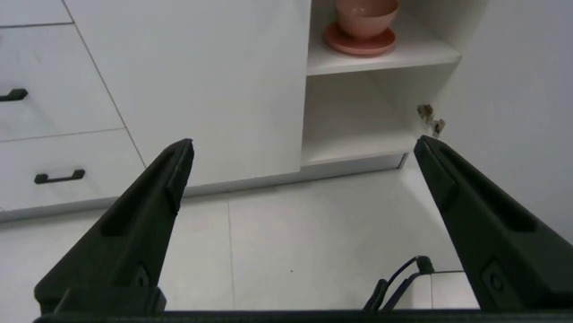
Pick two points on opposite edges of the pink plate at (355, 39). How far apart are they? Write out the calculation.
Real size ~ 16.2 cm
Edges: (324, 36), (394, 44)
Size in the image = sqrt((394 - 324)**2 + (44 - 36)**2) = 70 px
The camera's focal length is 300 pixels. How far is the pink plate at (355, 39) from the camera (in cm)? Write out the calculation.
Distance = focal length * real size / size in the image = 300 * 16.2 / 70 = 69.4 cm
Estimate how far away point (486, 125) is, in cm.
66.8
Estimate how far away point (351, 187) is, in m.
0.937
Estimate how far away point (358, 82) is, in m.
1.085
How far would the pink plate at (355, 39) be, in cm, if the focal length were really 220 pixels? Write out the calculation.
Distance = focal length * real size / size in the image = 220 * 16.2 / 70 = 50.9 cm
